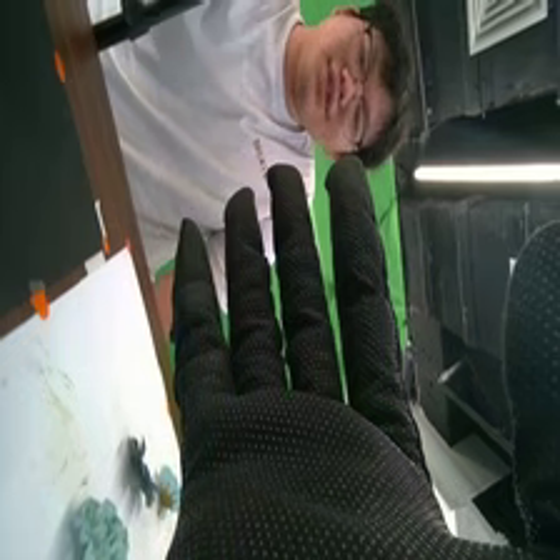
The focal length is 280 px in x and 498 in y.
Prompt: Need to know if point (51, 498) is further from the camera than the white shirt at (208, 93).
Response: No.

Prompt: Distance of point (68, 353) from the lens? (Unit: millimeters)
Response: About 230 millimeters.

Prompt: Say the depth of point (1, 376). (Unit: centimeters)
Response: About 17.0 centimeters.

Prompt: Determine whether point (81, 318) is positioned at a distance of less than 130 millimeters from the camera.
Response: No.

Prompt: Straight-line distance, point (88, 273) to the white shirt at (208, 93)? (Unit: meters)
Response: About 0.326 meters.

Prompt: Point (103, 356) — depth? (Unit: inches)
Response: About 11.0 inches.

